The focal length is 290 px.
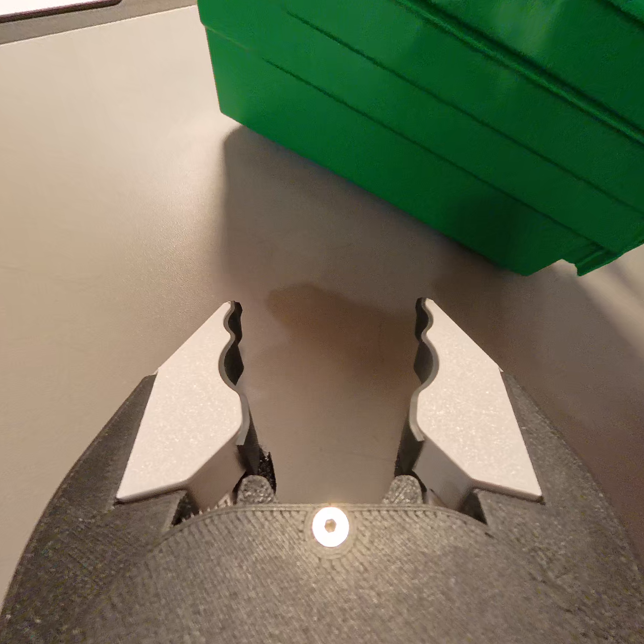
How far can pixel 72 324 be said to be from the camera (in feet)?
0.480

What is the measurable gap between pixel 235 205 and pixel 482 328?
19.7 centimetres

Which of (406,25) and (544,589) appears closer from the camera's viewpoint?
(544,589)

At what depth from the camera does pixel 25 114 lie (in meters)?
0.194

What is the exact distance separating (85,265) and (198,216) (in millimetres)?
68

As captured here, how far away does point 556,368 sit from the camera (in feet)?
0.693

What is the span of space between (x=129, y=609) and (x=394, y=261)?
21.3 cm

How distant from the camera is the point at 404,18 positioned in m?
0.129

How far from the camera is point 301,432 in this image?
150mm

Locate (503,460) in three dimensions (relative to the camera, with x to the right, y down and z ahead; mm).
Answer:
(40, 31, 63)

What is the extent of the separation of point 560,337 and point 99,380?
1.008 ft

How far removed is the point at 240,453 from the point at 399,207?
7.93 inches

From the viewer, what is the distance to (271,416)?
0.491ft

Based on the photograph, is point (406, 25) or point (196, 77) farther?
point (196, 77)

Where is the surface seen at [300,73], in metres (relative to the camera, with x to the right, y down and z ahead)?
(-0.011, -0.139, 0.169)

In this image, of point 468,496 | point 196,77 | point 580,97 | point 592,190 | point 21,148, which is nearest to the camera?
point 468,496

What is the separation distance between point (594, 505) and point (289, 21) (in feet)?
0.719

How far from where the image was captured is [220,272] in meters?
0.179

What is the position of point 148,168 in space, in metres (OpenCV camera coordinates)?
(-0.114, -0.100, 0.199)

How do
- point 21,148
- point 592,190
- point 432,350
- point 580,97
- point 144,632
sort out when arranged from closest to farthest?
point 144,632, point 432,350, point 580,97, point 592,190, point 21,148

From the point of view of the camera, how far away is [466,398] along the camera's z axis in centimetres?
7.8

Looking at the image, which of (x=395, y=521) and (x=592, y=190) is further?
(x=592, y=190)

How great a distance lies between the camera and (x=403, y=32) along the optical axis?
5.25 inches
